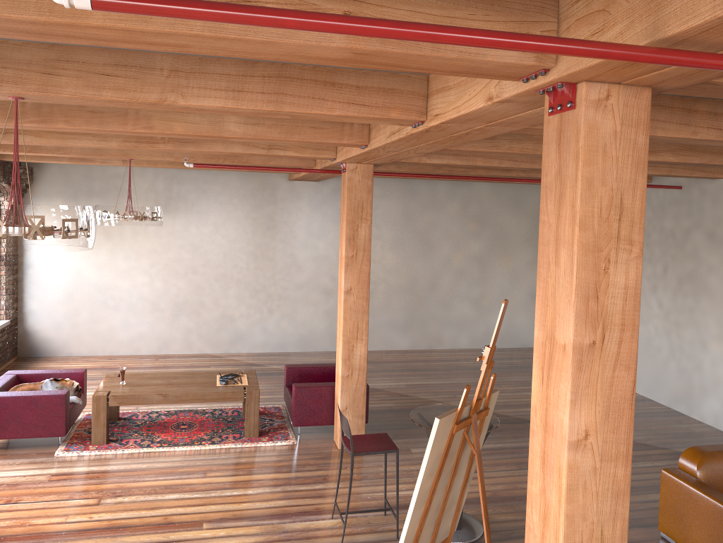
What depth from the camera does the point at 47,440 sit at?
6.77 meters

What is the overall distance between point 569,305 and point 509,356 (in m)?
9.50

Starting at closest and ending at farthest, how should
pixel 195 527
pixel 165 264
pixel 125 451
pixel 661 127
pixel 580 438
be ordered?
pixel 580 438 → pixel 661 127 → pixel 195 527 → pixel 125 451 → pixel 165 264

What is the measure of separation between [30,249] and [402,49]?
2.13m

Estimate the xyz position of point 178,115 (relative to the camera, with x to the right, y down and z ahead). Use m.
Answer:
(-1.41, -0.97, 4.80)

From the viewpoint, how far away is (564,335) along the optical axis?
2.41 metres

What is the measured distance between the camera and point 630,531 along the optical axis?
5.18 metres

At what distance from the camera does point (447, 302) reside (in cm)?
1193

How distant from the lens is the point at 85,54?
3284mm

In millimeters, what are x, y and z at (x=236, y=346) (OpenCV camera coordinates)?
(-2221, 1832, 11085)

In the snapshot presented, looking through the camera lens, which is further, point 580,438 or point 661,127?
point 661,127

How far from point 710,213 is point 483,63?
7022 millimetres

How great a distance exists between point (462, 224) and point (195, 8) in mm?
10703

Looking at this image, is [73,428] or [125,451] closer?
[125,451]

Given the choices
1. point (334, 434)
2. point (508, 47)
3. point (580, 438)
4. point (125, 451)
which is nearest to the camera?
point (508, 47)

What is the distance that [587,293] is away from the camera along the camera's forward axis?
2368mm

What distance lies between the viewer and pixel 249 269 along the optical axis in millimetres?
11065

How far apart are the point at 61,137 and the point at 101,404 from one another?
110 inches

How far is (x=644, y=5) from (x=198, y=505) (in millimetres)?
5151

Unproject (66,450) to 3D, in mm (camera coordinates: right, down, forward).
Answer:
(-3055, 2142, 6466)

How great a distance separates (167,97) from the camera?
339 centimetres

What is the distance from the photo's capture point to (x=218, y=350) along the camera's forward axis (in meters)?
11.0

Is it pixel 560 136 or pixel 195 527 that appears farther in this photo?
pixel 195 527
